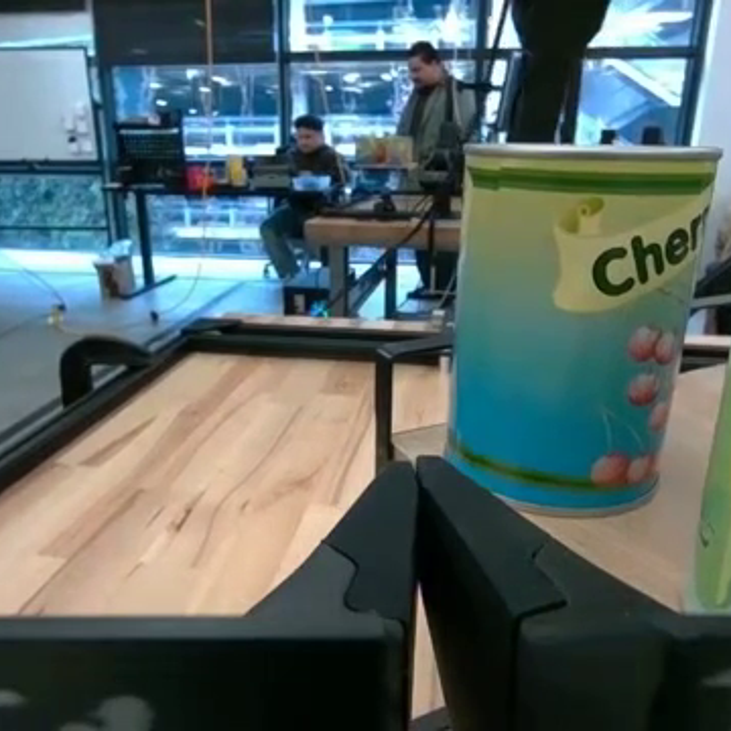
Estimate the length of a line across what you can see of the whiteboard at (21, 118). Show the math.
Real span ~ 77.5 cm
Opposite edges: (20, 50), (22, 160)
Span in pixels = sqrt((22 - 20)**2 + (160 - 50)**2) = 110 px
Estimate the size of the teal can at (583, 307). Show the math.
Real span ~ 9.7 cm
Opposite edges: (569, 513), (594, 149)
Span in pixels = sqrt((594 - 569)**2 + (513 - 149)**2) = 365 px
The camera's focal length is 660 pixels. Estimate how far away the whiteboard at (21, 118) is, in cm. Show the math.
Distance = focal length * real span / span in pixels = 660 * 77.5 / 110 = 465.0 cm
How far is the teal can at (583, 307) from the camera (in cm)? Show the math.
Distance = focal length * real span / span in pixels = 660 * 9.7 / 365 = 17.5 cm
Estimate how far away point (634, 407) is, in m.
0.176
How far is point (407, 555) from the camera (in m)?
0.071
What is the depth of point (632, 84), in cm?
492.0
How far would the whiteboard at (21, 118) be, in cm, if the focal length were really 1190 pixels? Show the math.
Distance = focal length * real span / span in pixels = 1190 * 77.5 / 110 = 838.4 cm
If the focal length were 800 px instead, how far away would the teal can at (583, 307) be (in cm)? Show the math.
Distance = focal length * real span / span in pixels = 800 * 9.7 / 365 = 21.3 cm
